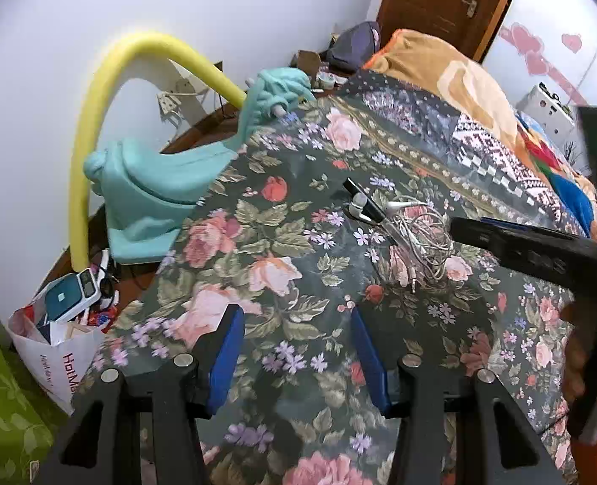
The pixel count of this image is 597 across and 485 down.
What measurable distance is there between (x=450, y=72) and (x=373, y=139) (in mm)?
273

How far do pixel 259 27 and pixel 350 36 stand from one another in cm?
88.2

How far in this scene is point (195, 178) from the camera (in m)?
0.571

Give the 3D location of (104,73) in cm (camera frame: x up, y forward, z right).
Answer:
(39.8, 38.3, -45.4)

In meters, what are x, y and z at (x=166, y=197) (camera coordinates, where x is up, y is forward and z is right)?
(0.105, 0.541, -0.304)

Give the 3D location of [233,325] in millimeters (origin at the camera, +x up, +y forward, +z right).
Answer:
(-33, 98, -26)

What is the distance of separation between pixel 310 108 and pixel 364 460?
340 millimetres

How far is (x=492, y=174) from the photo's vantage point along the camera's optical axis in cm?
30.9

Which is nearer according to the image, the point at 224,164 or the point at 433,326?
the point at 433,326

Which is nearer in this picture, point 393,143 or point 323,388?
point 323,388

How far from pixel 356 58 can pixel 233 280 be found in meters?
1.765

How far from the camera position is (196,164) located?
0.583m

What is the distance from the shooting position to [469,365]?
0.533ft

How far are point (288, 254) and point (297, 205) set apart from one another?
2.23 inches

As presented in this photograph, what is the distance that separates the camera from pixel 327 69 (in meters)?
1.298

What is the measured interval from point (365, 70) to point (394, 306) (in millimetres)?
395

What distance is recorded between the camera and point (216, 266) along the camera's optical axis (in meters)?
0.179

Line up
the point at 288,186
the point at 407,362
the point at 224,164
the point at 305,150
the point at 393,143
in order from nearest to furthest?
the point at 407,362 → the point at 288,186 → the point at 305,150 → the point at 393,143 → the point at 224,164

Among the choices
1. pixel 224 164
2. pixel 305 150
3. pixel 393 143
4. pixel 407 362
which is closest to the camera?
pixel 407 362

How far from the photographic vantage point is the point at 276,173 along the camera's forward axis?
0.804ft

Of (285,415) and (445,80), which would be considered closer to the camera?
(285,415)

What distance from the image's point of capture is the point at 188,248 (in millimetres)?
211

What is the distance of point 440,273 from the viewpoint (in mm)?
229
